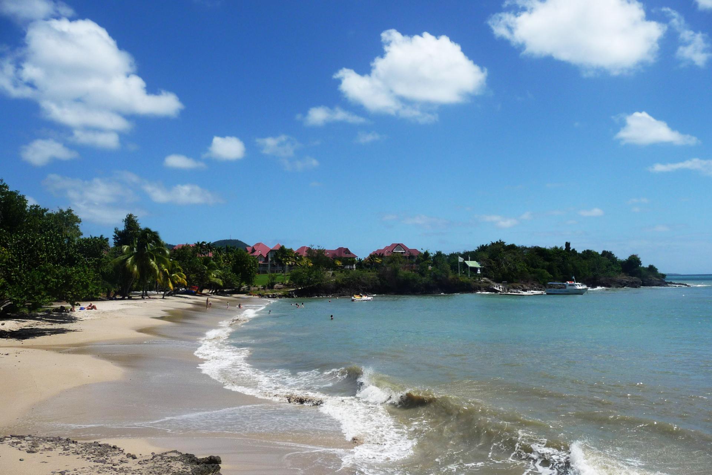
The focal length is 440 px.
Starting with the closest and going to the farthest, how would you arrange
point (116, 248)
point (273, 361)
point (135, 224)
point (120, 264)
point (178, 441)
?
1. point (178, 441)
2. point (273, 361)
3. point (120, 264)
4. point (116, 248)
5. point (135, 224)

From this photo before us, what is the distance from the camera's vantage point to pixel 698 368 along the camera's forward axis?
17094mm

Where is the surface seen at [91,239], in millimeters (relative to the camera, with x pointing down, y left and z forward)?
(163, 25851, 43156)

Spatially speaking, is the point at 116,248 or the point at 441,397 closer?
the point at 441,397

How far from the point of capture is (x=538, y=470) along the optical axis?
8117 mm

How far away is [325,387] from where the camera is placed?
14.5m

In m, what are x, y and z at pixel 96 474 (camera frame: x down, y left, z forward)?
(3.31, 3.62, 6.17)

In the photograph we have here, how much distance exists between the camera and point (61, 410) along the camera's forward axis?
32.8 feet

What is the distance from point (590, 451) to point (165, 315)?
35090 mm

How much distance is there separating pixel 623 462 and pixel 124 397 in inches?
457

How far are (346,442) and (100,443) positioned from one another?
181 inches

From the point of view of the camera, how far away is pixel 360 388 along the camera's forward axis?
14.0 metres

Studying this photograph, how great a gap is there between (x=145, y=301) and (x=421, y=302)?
120ft

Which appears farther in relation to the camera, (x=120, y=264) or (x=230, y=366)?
(x=120, y=264)

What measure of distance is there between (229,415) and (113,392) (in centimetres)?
379

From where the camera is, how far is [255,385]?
14.3m

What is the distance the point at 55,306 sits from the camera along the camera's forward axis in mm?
34375

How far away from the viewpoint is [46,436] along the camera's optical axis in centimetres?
812

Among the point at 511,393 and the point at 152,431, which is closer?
the point at 152,431

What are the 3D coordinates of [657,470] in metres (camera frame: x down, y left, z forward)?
(4.29, -5.56, 8.13)

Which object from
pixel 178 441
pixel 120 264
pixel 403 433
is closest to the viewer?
pixel 178 441

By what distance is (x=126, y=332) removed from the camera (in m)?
25.0

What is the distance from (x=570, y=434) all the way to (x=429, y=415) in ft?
10.7
